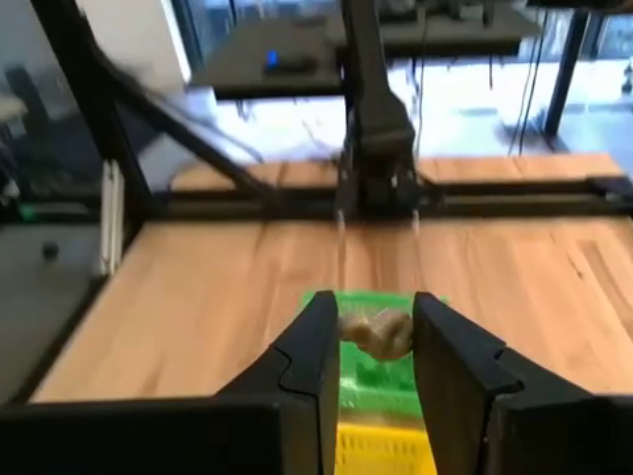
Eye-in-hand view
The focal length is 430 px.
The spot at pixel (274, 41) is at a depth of 1.14 m.
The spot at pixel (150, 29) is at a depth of 3.20 m.
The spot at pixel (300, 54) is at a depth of 0.99 m.
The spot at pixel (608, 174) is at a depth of 0.65 m.
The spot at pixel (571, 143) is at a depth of 2.41 m.
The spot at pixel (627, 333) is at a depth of 0.44 m.
